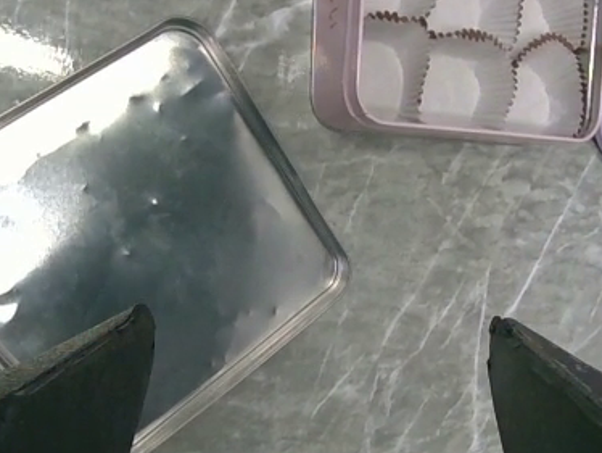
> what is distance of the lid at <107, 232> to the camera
34 cm
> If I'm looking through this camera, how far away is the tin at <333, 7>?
35 cm
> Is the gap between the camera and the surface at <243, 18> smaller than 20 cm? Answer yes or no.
no
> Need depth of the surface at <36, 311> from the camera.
33 cm
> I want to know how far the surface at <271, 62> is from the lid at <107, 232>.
13 cm
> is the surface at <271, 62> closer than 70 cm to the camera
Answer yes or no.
yes
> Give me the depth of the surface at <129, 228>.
35 cm
